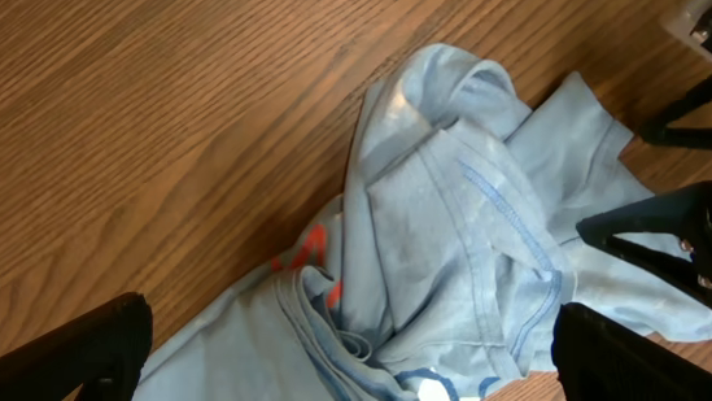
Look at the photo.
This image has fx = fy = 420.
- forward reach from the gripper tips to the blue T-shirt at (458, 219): 13.2 cm
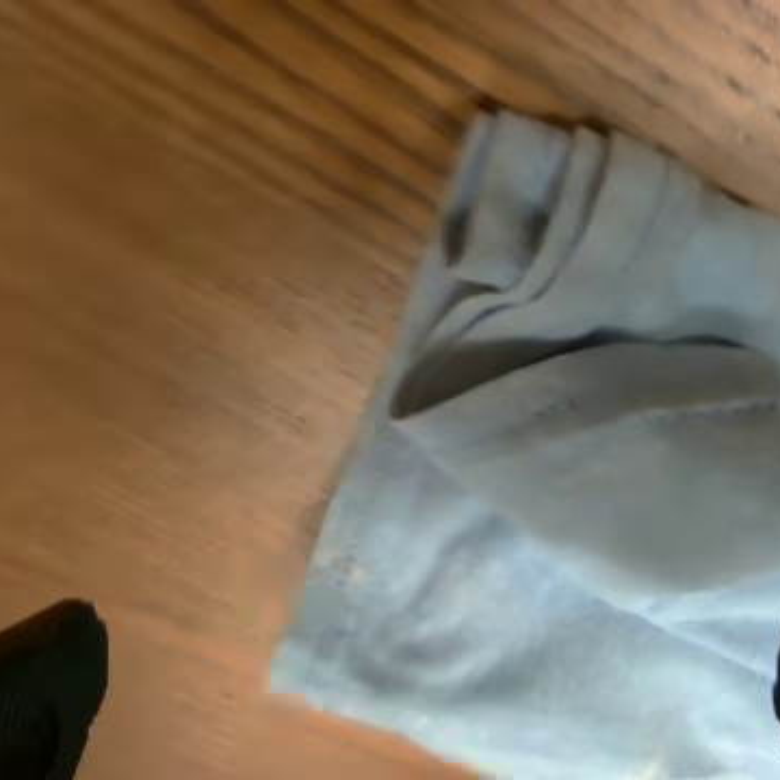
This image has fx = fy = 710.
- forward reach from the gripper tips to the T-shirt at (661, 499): 4.6 cm
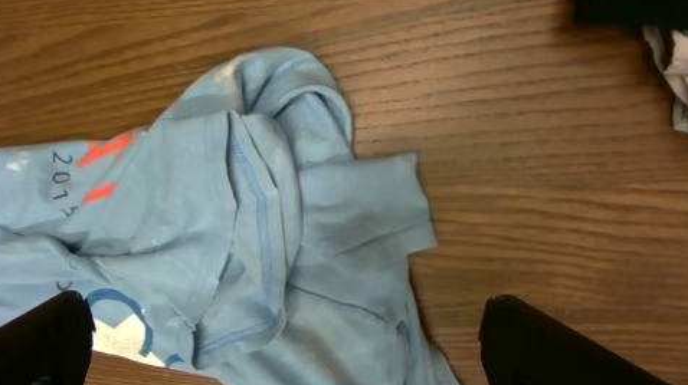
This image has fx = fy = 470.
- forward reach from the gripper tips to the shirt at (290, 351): 14.5 cm
